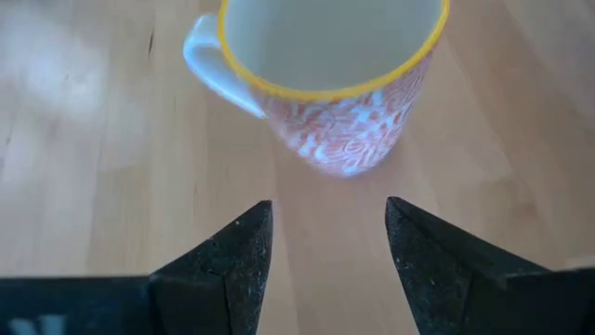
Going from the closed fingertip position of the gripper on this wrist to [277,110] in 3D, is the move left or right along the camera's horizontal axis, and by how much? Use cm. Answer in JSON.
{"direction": "left", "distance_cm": 1.8}

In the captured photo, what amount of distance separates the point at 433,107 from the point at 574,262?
112 mm

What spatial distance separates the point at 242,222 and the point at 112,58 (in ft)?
0.930

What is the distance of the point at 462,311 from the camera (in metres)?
0.062

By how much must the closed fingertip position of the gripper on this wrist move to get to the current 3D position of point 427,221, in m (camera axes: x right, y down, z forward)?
(0.025, -0.004, -0.026)

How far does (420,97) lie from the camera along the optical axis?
0.675 ft

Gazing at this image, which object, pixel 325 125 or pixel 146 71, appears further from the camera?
pixel 146 71

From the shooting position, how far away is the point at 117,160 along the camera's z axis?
0.238 meters

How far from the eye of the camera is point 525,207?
0.167m

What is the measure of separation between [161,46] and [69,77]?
0.098m

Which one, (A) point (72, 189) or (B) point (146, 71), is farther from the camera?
(B) point (146, 71)

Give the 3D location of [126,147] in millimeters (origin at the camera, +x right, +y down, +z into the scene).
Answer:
(-136, -16, 241)

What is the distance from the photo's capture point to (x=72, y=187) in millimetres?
237

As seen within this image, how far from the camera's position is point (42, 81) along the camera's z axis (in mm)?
295

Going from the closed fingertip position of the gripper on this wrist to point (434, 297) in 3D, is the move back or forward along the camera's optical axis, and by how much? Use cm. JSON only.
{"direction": "back", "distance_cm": 3.6}

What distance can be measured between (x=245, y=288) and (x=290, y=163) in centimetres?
13.6

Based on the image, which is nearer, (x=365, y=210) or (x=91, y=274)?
(x=365, y=210)

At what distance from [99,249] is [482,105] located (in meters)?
0.277

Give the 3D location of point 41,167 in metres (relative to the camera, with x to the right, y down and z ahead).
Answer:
(-0.215, 0.000, 0.252)

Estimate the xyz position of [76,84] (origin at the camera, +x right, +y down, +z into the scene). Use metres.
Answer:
(-0.207, -0.078, 0.283)

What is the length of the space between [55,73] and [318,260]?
31.4cm

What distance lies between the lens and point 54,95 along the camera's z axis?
28.3 cm

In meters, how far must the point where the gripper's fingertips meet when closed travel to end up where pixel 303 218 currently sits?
0.083

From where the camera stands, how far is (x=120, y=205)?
0.221 m

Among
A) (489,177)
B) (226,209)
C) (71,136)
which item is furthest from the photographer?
(71,136)

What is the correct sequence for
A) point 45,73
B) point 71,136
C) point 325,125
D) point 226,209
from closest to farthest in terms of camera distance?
point 325,125
point 226,209
point 71,136
point 45,73

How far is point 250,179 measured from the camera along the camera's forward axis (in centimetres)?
20.8
